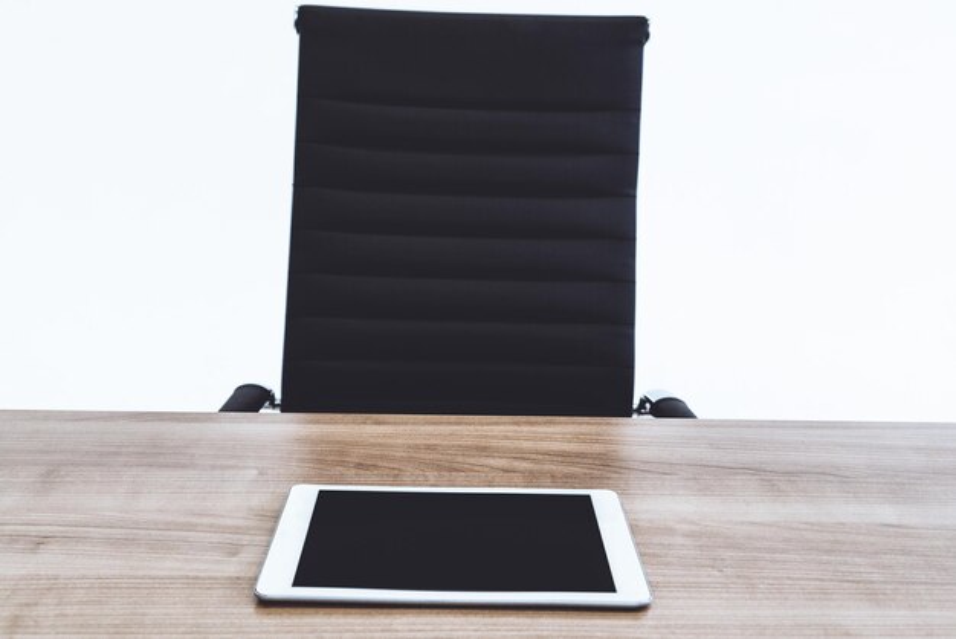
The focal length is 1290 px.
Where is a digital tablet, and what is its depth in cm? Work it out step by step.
Pixel: (454, 549)
Endpoints: (271, 546), (637, 555)
Span in the image = sqrt((637 - 271)^2 + (555 - 546)^2) = 366 px
True span ≈ 26.5 cm
Depth = focal length * true span / span in the image = 1290 * 26.5 / 366 = 93.4 cm
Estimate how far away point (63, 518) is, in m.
0.97
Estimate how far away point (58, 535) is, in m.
0.95
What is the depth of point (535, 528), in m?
0.96
